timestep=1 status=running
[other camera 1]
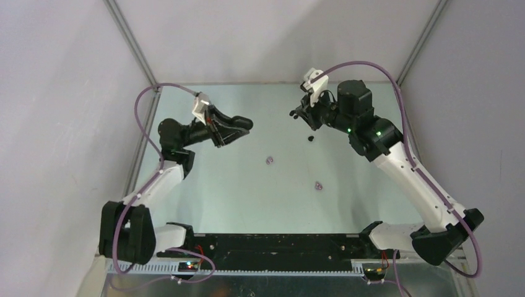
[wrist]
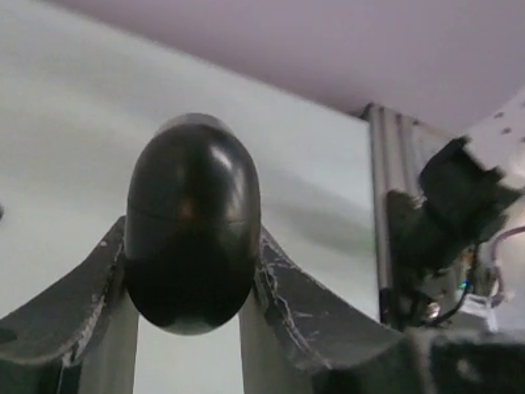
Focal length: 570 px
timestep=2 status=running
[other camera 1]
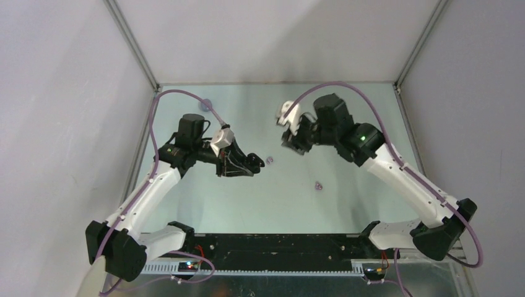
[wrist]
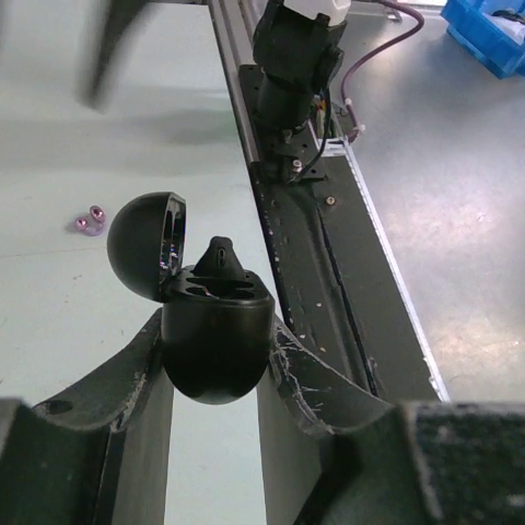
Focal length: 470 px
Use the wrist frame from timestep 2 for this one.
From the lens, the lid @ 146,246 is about 9.7 centimetres away.
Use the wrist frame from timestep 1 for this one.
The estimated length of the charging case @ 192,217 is 3.8 centimetres.
